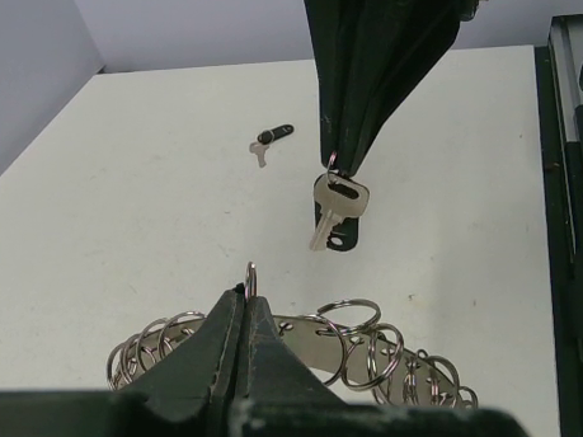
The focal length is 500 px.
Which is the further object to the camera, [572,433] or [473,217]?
[473,217]

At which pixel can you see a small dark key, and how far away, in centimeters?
(272, 136), 62.6 centimeters

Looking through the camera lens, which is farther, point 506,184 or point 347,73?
point 506,184

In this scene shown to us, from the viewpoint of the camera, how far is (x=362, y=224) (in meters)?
0.50

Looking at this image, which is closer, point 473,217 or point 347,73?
point 347,73

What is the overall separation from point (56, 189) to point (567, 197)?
59.1cm

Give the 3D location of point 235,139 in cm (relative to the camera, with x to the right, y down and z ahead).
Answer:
(-7.3, -10.2, 64.9)

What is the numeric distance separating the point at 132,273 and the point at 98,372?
114 mm

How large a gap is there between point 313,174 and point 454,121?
0.17m

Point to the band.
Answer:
[367, 358]

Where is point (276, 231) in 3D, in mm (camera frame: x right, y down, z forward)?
(-16, 14, 515)

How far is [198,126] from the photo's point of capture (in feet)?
2.26

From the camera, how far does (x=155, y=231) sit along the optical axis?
1.808ft

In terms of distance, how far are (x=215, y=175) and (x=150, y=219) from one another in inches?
3.69

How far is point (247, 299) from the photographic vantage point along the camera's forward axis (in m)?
0.14

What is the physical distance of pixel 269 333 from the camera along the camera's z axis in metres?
0.11

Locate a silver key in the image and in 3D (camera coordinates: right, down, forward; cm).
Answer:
(341,201), at (2.2, -0.7, 22.8)

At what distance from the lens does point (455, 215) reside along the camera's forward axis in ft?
1.60

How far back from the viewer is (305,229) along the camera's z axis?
1.671ft

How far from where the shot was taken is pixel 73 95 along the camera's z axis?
33.59 inches
